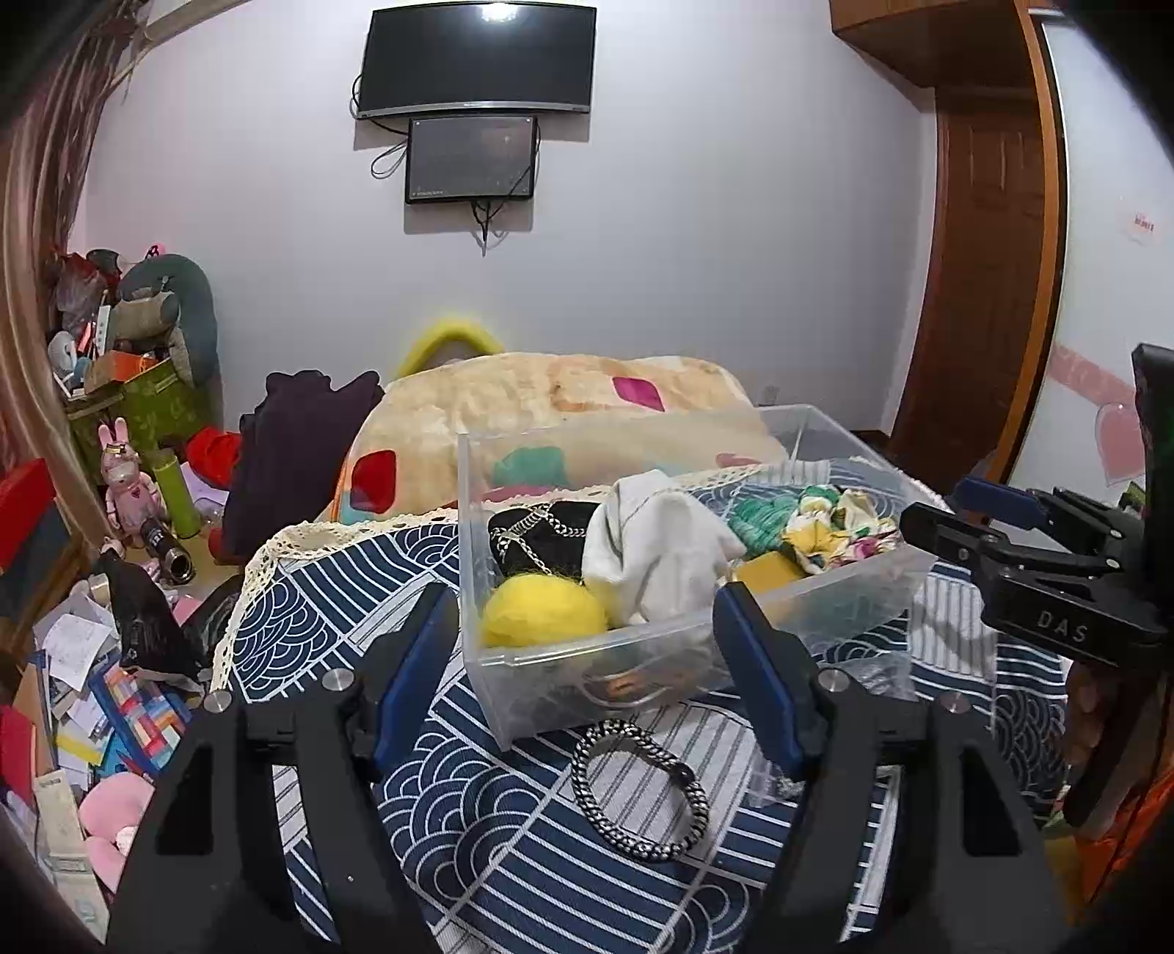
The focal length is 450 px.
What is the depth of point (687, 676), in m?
0.177
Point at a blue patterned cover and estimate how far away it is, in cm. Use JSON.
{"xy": [495, 846], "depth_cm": 13.2}
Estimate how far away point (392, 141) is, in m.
1.016
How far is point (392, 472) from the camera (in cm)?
56.2
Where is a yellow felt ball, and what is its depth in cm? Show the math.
Position in the image: (532, 607)
Edges: (482, 615), (600, 602)
Size in the image = √((600 − 482)² + (615 − 602)²) = 119 px
Physical size ≈ 4.4 cm
Depth = focal length × physical size / size in the image = 450 × 4.4 / 119 = 16.6 cm
